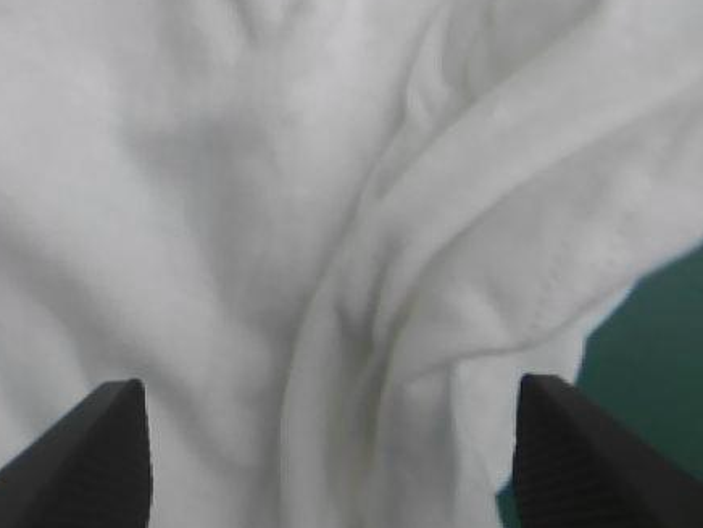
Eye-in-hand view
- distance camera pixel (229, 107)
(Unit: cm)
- 16.3 centimeters, roughly.
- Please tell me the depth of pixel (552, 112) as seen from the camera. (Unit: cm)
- About 16.3 centimeters from the camera.
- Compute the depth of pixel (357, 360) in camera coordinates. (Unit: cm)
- Depth: 18.3 centimeters.
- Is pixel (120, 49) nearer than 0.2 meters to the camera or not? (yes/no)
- Yes
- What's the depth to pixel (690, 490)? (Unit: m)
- Around 0.088 meters.
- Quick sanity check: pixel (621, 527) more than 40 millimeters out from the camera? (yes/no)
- Yes
